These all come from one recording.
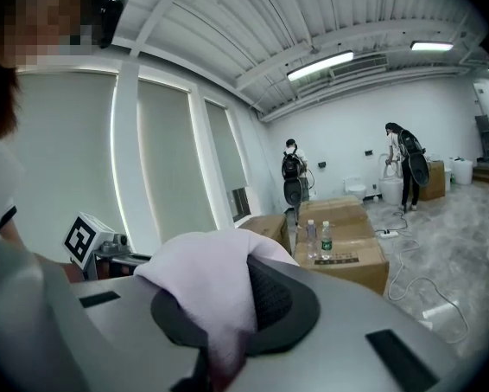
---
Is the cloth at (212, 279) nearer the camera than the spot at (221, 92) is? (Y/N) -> Y
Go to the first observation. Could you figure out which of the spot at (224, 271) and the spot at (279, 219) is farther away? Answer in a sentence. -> Between the spot at (279, 219) and the spot at (224, 271), the one that lies farther from the camera is the spot at (279, 219).
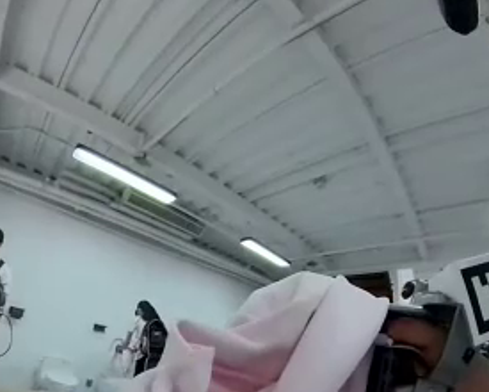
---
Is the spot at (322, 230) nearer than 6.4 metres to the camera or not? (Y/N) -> Y
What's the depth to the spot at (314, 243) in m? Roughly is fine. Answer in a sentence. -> The spot at (314, 243) lies at roughly 4.4 metres from the camera.
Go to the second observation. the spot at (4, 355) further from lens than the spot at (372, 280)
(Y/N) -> N
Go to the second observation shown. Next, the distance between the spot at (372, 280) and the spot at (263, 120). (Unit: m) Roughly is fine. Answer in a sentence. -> The straight-line distance between the spot at (372, 280) and the spot at (263, 120) is 3.7 metres.
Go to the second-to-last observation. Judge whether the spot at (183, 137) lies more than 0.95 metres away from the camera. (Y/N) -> Y
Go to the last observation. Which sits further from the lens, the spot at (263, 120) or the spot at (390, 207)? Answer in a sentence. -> Between the spot at (263, 120) and the spot at (390, 207), the one that lies farther from the camera is the spot at (390, 207).
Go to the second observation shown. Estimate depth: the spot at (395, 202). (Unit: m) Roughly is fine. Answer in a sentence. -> Measured from the camera, the spot at (395, 202) is 3.2 metres away.
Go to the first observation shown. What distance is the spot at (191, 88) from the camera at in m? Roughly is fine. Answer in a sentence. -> The z-distance from the camera to the spot at (191, 88) is 1.5 metres.
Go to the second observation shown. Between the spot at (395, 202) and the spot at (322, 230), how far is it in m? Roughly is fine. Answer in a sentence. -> Measured point to point, the spot at (322, 230) and the spot at (395, 202) are 1.2 metres apart.
